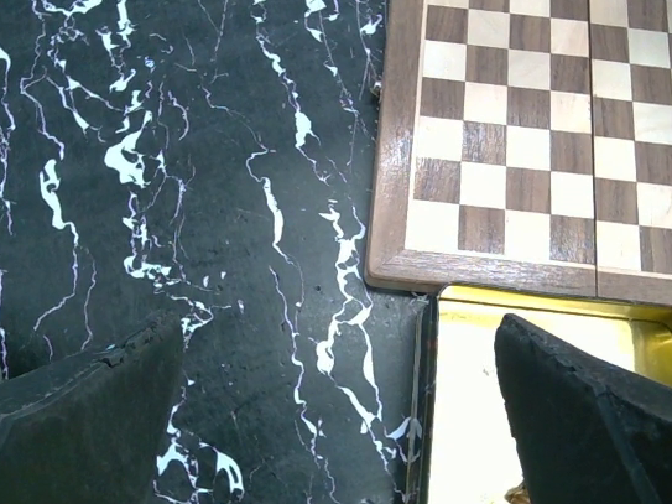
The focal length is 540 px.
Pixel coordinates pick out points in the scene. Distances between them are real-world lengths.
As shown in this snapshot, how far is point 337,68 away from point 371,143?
66 millimetres

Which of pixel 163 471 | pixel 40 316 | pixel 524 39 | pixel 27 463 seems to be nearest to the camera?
pixel 27 463

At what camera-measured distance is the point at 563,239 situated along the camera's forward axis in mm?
336

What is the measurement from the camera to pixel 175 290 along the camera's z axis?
34.9cm

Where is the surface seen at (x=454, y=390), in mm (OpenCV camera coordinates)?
(74, 86, 330)

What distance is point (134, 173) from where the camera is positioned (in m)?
0.371

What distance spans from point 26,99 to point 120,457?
363 mm

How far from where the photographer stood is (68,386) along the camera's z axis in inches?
3.56

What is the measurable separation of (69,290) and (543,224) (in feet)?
1.010

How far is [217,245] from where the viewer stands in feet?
1.175

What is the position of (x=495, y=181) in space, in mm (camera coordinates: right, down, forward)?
(104, -46, 347)

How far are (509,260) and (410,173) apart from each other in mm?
84

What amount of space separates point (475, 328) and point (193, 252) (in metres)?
0.191

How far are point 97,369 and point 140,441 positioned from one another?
2.9cm

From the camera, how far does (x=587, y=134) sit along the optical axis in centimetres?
35.8

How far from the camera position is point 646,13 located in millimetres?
388

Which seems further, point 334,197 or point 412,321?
point 334,197

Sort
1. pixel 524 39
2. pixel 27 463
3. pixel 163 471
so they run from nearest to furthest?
pixel 27 463 → pixel 163 471 → pixel 524 39

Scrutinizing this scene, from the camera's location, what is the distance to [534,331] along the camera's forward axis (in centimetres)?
12.5

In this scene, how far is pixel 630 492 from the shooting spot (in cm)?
7.8

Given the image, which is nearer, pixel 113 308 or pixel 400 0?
pixel 113 308

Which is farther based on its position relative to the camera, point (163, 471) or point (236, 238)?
point (236, 238)

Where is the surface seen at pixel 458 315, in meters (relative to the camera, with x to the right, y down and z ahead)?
(0.079, 0.041, 0.342)
